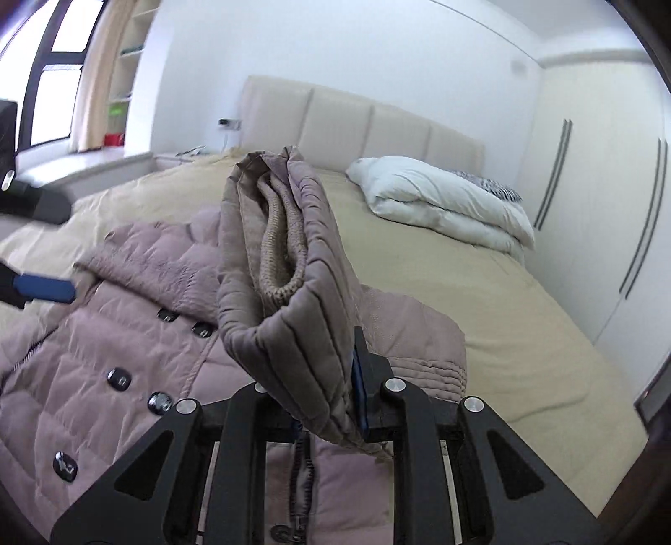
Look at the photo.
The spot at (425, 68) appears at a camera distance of 4.7 ft.
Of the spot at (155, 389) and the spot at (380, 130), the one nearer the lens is the spot at (155, 389).
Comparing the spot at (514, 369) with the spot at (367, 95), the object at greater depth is the spot at (367, 95).
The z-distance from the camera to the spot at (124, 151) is 4.9 ft.
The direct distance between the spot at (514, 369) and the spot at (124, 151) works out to 8.9 ft.
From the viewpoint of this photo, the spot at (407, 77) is 4.9 ft away.
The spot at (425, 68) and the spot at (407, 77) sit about 0.6 ft from each other.
